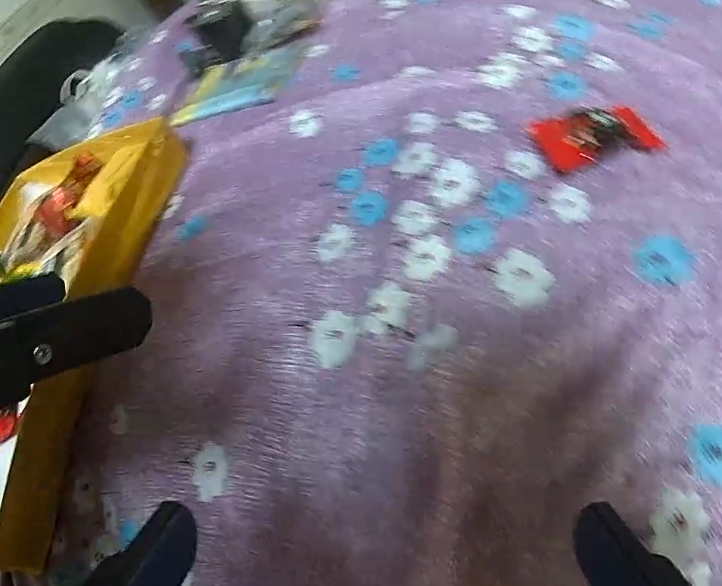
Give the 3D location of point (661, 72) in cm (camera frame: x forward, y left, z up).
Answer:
(22.2, -18.0, 14.7)

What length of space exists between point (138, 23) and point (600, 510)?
1.87 metres

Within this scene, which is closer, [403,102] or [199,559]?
[199,559]

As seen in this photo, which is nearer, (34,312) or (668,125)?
(34,312)

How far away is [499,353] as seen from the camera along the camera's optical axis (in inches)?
6.81

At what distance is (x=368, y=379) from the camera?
0.610 feet

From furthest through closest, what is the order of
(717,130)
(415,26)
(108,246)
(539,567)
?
(415,26) > (108,246) > (717,130) > (539,567)

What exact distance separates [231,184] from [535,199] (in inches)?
7.33

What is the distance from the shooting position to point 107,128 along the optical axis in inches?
15.73

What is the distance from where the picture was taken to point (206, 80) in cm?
38.1

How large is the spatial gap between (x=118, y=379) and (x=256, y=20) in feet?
1.04

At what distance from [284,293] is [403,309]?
0.06 m

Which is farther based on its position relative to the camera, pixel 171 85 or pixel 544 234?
pixel 171 85

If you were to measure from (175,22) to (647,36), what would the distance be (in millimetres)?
481

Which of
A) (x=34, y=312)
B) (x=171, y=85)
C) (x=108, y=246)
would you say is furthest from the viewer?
(x=171, y=85)

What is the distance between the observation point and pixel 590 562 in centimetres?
8.3

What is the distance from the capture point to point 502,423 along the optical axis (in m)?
0.16

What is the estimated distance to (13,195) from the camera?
374 mm

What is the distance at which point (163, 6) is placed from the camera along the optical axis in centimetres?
135.6

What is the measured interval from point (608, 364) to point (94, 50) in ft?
4.99

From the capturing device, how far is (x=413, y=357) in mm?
184

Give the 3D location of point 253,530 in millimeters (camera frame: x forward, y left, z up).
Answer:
(169, 45, -95)

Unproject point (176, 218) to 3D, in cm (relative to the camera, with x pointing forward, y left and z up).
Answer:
(29.4, 12.3, 5.3)
